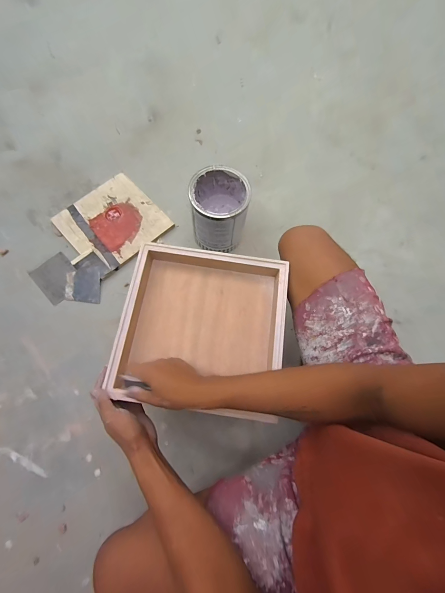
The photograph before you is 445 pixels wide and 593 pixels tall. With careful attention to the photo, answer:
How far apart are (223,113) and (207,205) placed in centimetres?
51.6

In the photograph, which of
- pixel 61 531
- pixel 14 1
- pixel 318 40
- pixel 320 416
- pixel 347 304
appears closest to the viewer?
pixel 320 416

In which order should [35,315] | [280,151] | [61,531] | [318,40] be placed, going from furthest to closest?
1. [318,40]
2. [280,151]
3. [35,315]
4. [61,531]

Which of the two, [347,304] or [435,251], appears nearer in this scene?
[347,304]

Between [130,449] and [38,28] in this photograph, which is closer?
[130,449]

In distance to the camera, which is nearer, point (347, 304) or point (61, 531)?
point (347, 304)

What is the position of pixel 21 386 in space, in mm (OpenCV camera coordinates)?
(-544, 243, 712)

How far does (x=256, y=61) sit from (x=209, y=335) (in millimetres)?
1236

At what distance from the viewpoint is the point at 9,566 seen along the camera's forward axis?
0.620 m

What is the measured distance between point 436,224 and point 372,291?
2.201 feet

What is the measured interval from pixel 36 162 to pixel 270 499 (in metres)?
1.184

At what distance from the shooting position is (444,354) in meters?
0.799

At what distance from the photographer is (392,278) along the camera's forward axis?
34.02 inches

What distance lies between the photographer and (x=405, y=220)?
2.937 ft

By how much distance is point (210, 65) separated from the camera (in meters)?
1.130

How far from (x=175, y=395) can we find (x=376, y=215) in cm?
86.8

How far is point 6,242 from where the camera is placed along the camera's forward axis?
0.831 m

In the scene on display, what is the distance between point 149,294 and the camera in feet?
1.884

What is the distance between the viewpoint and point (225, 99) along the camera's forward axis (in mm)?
1074

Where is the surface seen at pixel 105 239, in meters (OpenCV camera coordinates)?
(-0.372, -0.180, 0.836)

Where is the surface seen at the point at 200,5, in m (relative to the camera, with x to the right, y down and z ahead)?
(-0.100, -1.342, 1.215)

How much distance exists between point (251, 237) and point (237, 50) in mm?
920

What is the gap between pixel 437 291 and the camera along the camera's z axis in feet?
2.730
